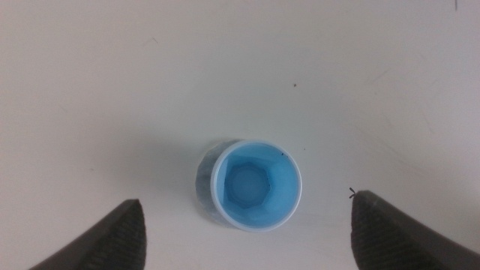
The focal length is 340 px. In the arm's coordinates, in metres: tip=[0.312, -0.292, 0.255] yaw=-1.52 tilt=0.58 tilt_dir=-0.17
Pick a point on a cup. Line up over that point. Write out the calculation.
Cup: pixel (251, 184)
Spot straight below the gripper: (216, 212)
Offset right in the image ≈ 0.035 m
Offset up in the image ≈ 0.027 m
Image right, in the arm's axes = (cos(yaw), sin(yaw)) = (cos(-1.52), sin(-1.52)) = (0.051, -0.999)
Image up, in the arm's axes = (-sin(yaw), cos(yaw)) = (0.999, 0.051)
Move = offset right · image right + offset up · image up = 0.035 · (0.051, -0.999) + 0.027 · (0.999, 0.051) = (0.029, -0.034) m
New position = tip + move = (0.312, -0.292) + (0.029, -0.034) = (0.341, -0.326) m
Distance to move = √(0.029² + (-0.034)²) = 0.045 m
Lined up before moving (within 0.02 m)? 0.045 ≥ 0.02, so no
